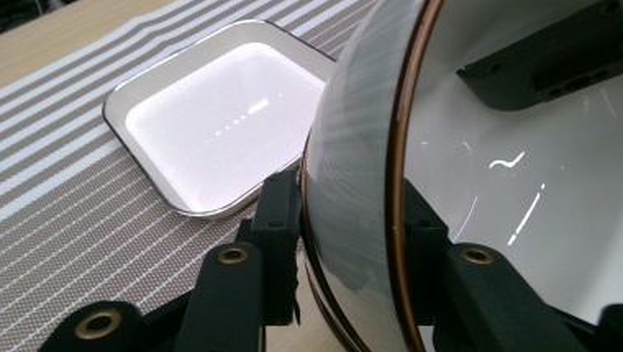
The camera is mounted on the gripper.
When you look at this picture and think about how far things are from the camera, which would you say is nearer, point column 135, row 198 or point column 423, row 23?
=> point column 423, row 23
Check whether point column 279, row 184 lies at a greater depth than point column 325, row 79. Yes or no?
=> no
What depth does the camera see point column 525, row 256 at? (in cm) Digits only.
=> 15.7
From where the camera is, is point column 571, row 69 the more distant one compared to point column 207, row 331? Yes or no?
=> yes
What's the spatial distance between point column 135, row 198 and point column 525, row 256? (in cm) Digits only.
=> 22.0
